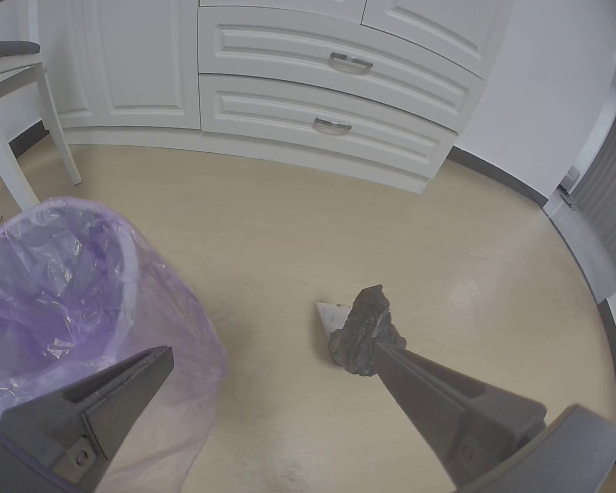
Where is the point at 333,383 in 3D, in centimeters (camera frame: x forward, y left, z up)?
(32.4, -4.7, -22.0)

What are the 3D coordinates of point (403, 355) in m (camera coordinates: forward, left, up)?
(0.083, -0.040, -0.044)

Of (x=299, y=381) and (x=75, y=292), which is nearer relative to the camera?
(x=75, y=292)

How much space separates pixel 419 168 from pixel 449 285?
0.39 m

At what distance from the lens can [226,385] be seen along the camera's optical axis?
281mm

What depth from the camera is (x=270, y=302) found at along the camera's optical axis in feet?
1.27

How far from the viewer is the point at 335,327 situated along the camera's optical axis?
344 millimetres

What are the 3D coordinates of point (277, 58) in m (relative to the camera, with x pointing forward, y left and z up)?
(0.444, 0.059, 0.474)

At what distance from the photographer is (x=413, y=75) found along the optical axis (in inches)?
18.43

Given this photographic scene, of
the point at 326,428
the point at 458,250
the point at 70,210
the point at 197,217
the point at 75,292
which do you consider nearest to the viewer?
the point at 70,210

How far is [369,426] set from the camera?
0.29 metres

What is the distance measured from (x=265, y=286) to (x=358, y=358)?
0.22 m

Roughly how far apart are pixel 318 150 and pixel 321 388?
24.90 inches

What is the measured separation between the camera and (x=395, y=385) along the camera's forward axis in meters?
0.08

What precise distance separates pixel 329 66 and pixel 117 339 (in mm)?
655

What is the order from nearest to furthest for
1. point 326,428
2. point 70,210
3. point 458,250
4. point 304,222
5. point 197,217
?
point 70,210 < point 326,428 < point 197,217 < point 304,222 < point 458,250

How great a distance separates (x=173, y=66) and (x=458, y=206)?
1123 millimetres

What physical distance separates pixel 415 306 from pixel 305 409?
1.029 feet

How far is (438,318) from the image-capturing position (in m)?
0.46

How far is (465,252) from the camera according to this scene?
64.2cm

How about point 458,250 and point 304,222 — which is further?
point 458,250

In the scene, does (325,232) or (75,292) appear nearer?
(75,292)

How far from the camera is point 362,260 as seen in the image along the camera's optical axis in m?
0.51
